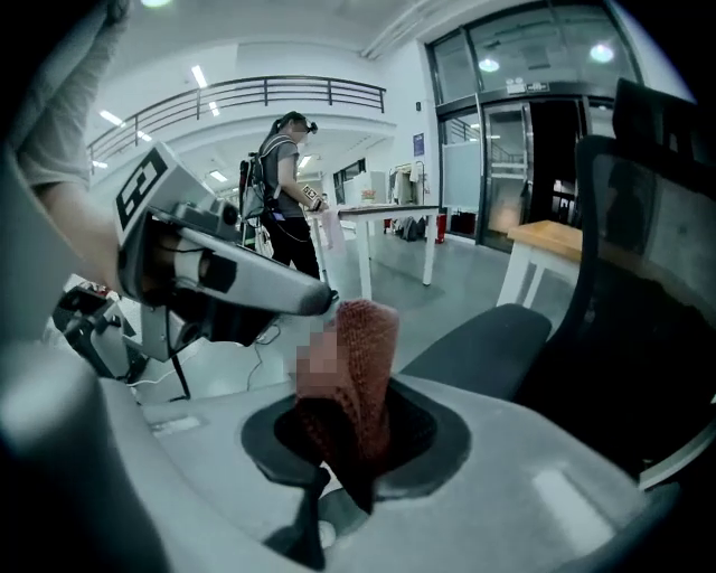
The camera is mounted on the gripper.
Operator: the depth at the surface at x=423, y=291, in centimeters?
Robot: Around 150.5 cm.
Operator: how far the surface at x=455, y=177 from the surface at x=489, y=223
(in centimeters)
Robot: Close to 104.4 cm.
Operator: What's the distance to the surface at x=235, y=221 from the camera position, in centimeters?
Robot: Approximately 13.2 cm.
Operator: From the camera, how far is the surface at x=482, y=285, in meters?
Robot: Around 1.465 m.
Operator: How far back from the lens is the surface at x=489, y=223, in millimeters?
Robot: About 2376 mm from the camera.
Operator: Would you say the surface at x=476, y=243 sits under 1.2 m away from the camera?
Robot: no
